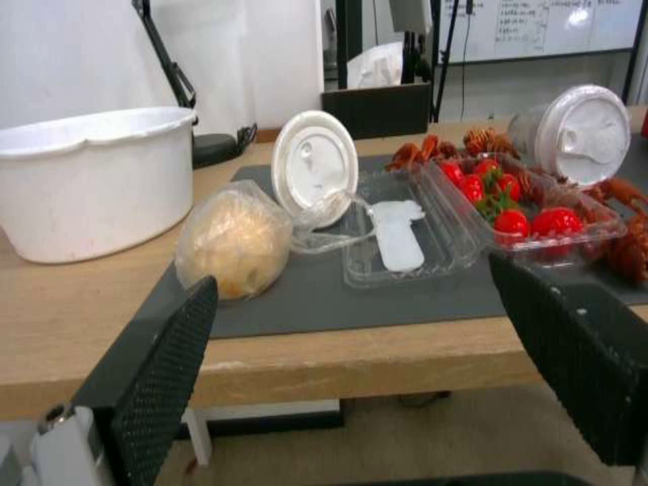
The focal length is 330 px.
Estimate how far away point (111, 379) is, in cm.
7.2
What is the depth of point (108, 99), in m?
0.78
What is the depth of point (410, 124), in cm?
70.5
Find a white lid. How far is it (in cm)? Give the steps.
Position in the image: (314, 156)
Endpoints: (272, 176), (352, 142)
Apparent span = √((352 − 272)² + (176 − 142)²) = 87 px
Physical span ≈ 8.6 cm
Depth = focal length × physical span / apparent span = 330 × 8.6 / 87 = 32.6 cm
